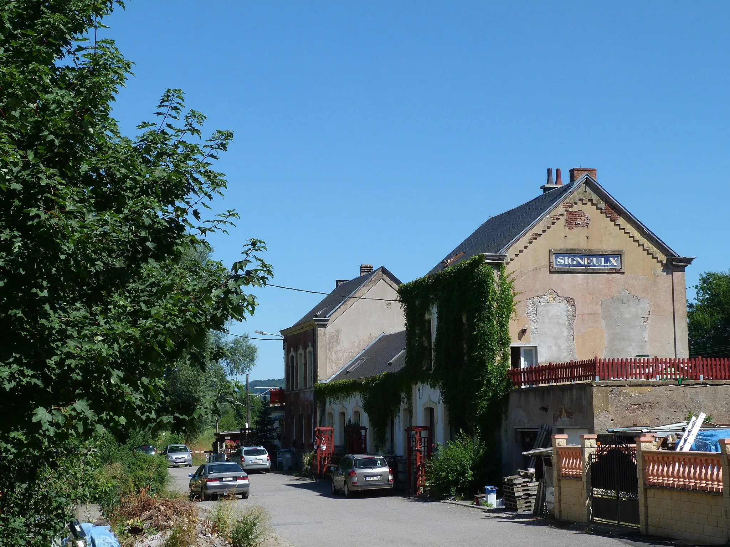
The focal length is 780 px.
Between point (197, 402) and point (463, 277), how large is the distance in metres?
19.2

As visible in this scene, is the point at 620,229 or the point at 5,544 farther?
the point at 620,229

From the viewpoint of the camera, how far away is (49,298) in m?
6.95

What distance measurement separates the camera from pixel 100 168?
8.50 meters

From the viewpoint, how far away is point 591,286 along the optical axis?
27453 millimetres

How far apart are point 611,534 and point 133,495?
10.6 metres

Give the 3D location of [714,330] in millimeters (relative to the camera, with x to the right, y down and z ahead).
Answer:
(27217, 4427, 60375)

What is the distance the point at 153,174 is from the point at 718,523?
11.5m

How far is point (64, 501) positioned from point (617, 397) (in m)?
14.9

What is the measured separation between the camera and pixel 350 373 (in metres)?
42.3

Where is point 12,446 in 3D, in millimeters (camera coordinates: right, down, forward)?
(-3201, 1570, 7035)

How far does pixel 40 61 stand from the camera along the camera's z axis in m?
7.82

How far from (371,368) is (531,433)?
1597 cm

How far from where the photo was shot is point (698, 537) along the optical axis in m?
14.3

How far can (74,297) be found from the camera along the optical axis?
784 centimetres

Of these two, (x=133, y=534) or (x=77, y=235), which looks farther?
(x=133, y=534)

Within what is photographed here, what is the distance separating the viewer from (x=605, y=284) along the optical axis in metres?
27.5

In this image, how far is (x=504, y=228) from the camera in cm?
2950

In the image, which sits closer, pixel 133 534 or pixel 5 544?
pixel 5 544

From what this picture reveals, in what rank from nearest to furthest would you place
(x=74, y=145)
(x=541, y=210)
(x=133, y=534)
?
(x=74, y=145)
(x=133, y=534)
(x=541, y=210)

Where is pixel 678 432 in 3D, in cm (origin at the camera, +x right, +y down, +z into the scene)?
(791, 402, 1956)

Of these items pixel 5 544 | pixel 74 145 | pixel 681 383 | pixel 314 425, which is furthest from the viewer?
pixel 314 425

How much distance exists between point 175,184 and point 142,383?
248cm
